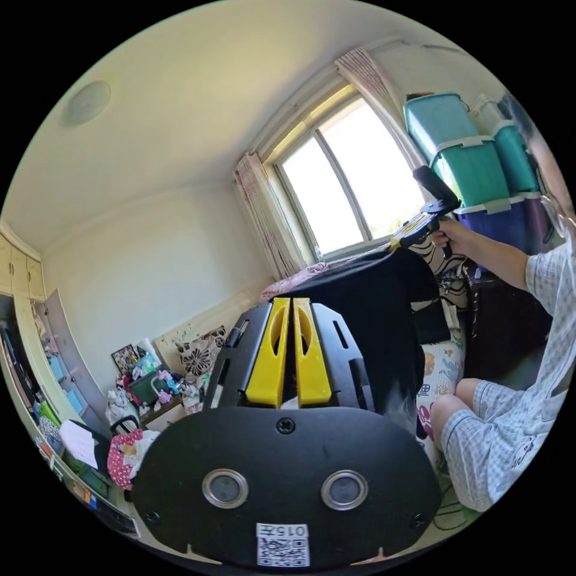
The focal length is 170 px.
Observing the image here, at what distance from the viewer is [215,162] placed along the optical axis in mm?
1734

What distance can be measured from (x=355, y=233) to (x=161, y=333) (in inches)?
101.94

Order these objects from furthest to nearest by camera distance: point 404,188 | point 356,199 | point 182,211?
point 182,211 > point 356,199 > point 404,188

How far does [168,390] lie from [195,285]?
1.329m

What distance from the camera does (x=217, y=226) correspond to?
7.397 feet

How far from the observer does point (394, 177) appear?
1174 millimetres

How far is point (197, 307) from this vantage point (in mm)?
2018

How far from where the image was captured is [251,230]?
251.2 centimetres

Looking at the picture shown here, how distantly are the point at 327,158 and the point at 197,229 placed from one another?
6.268ft

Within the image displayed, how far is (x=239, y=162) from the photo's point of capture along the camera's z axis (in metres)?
1.955

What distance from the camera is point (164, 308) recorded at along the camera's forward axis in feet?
5.770

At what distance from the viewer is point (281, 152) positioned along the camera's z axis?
1765 millimetres

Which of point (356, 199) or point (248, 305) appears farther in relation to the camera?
point (248, 305)

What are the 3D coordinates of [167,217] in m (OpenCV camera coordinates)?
(-1.697, -1.059, 1.823)

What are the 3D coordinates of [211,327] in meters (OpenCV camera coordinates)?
(-1.013, 0.428, 2.003)

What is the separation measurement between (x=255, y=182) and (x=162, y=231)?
1.406 m

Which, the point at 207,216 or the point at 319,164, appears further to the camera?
the point at 207,216

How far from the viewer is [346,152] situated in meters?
1.330

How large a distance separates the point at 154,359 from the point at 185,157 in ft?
7.717

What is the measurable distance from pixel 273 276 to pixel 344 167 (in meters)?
1.806

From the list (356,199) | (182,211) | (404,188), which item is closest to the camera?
(404,188)

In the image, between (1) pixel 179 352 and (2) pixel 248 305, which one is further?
(2) pixel 248 305

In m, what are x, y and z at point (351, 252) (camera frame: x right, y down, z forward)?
(0.691, -0.474, 1.802)
